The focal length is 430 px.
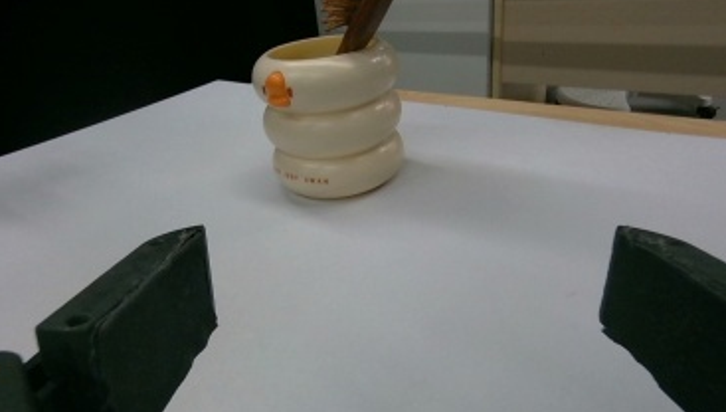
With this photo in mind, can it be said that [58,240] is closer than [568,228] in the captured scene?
No

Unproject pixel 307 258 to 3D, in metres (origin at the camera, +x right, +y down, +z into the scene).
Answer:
(-0.033, 0.032, 0.261)

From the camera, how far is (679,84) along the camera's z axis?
1187 millimetres

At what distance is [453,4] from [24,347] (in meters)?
1.462

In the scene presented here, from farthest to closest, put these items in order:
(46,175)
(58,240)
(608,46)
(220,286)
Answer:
(608,46)
(46,175)
(58,240)
(220,286)

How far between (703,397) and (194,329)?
0.298ft

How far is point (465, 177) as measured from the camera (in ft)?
1.062

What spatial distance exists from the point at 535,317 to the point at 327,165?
0.166m

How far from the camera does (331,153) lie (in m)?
0.294

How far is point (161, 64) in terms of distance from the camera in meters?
1.427

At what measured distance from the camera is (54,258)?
0.967ft

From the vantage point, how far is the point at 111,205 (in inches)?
13.99

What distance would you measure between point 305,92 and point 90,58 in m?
1.305

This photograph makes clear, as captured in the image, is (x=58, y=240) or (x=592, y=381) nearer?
(x=592, y=381)

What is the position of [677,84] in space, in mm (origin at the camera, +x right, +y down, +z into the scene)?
(878, -340, 1189)

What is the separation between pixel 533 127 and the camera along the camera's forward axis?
387 mm

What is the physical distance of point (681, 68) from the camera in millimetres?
1166

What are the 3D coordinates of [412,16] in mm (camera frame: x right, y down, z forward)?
(172, -655, 1500)

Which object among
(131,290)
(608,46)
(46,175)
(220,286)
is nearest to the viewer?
(131,290)

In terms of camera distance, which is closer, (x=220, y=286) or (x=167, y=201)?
(x=220, y=286)

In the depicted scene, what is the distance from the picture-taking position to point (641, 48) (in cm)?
119.4

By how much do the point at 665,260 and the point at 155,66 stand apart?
1.595 metres

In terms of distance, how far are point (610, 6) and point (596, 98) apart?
64.2cm
